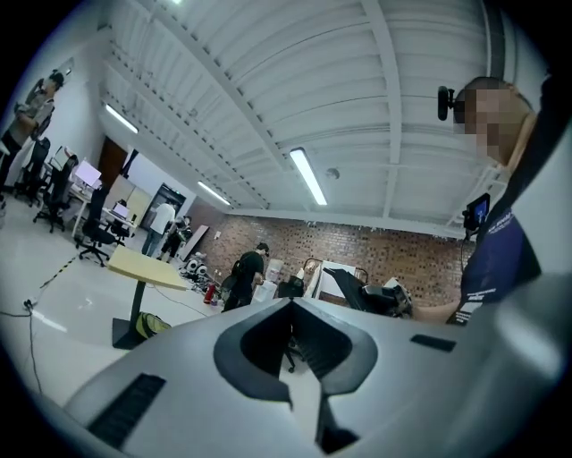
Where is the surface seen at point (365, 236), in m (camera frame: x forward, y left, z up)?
(2.404, -1.466, -0.123)

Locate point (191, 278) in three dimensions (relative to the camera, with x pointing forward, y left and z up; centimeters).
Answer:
(307.8, 263.2, -131.1)

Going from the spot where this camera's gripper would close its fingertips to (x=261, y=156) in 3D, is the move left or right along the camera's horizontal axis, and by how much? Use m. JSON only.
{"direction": "left", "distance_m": 0.528}

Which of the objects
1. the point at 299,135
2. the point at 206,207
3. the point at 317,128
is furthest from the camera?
the point at 206,207

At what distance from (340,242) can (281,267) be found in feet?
4.457

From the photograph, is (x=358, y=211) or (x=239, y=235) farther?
(x=239, y=235)

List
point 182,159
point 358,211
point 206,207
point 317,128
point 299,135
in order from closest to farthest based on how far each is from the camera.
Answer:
point 317,128 → point 299,135 → point 358,211 → point 182,159 → point 206,207

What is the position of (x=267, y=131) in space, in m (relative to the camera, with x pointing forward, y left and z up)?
(1.786, 0.326, 1.506)

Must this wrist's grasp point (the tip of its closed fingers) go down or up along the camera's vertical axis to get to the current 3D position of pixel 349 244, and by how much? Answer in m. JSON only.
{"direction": "down", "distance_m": 0.226}

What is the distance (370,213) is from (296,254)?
1.832 meters

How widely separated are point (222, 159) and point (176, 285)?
112.91 inches

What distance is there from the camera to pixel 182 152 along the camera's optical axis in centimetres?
275.7

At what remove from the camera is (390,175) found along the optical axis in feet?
5.087

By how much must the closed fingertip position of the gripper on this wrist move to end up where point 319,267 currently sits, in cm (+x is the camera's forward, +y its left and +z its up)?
(196.7, -47.7, -54.7)

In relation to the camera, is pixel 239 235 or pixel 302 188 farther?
pixel 239 235

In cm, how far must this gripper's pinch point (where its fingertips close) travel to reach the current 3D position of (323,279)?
205.6

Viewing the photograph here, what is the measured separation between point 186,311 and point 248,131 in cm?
304.1

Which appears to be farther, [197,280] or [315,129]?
[197,280]

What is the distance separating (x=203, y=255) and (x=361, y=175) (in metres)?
5.366

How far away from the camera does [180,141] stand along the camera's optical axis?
2.375m

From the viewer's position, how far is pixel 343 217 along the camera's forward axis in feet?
9.079

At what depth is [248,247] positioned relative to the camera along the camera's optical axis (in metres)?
3.735

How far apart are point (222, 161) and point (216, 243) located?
298.1 centimetres

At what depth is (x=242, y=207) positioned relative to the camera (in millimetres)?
4802

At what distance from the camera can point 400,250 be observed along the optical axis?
198.8 centimetres

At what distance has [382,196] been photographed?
2207 mm

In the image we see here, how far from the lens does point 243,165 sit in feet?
8.935
